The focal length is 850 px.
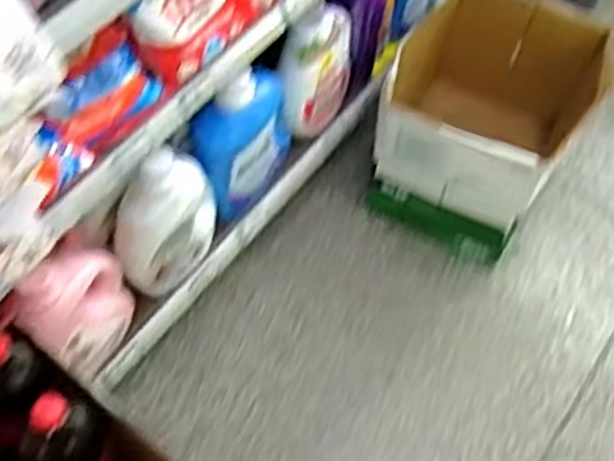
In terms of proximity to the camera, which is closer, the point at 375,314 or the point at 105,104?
the point at 105,104

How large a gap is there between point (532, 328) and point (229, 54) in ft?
2.529

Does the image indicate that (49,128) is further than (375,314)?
No

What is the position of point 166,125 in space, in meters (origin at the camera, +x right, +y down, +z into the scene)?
(-0.187, -0.141, 1.132)

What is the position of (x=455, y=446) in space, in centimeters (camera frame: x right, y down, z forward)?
(24.6, 35.1, 146.4)

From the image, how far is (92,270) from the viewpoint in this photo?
1180 millimetres

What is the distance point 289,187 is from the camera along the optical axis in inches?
61.03

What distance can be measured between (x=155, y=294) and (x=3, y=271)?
0.586 metres

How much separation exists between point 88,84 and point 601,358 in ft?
3.381

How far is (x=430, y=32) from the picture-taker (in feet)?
5.453

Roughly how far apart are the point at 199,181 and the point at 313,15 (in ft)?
1.061

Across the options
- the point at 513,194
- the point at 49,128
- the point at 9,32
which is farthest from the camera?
the point at 513,194

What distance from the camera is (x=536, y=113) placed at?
1700mm

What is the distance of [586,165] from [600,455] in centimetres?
58.2

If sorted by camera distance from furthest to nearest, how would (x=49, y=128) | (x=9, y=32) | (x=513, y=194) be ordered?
(x=513, y=194) > (x=49, y=128) > (x=9, y=32)

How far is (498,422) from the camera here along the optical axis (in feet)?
4.877

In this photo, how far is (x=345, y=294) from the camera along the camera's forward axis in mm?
1567

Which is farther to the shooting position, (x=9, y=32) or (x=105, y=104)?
(x=105, y=104)

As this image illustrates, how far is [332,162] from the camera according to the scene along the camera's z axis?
1.664 meters

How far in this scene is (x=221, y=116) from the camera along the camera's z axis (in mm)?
1267

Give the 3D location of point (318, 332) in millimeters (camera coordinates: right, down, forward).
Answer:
(21, 175, 1531)

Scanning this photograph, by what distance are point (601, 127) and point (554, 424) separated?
0.669 m

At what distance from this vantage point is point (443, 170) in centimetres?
145.5
